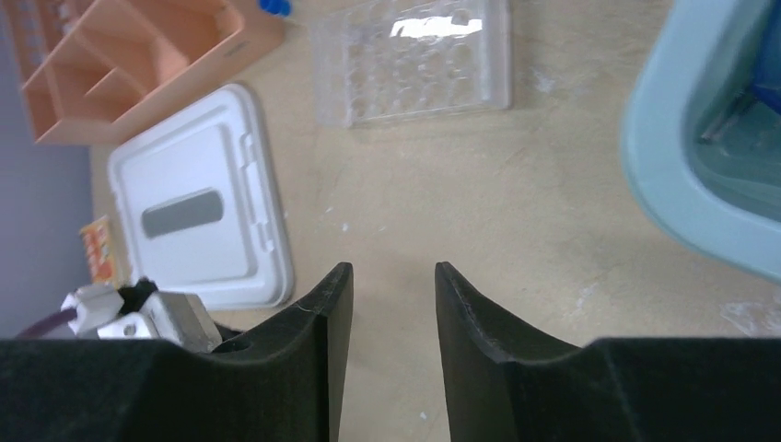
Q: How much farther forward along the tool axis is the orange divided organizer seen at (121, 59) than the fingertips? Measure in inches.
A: 11.2 inches
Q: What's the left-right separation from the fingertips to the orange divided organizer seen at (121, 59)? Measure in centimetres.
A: left 26.7 centimetres
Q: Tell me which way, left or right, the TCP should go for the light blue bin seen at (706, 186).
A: right
